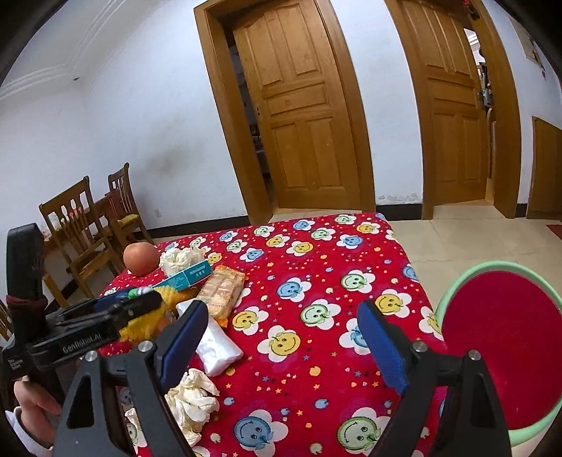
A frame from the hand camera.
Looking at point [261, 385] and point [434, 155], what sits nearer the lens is point [261, 385].
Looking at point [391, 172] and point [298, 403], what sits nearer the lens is point [298, 403].
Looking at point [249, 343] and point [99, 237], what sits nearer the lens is point [249, 343].
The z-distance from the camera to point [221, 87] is 119.6 cm.
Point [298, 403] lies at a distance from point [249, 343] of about 7.8 cm.
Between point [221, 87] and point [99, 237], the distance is 137.8 cm.
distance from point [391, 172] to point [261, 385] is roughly 143.4 cm
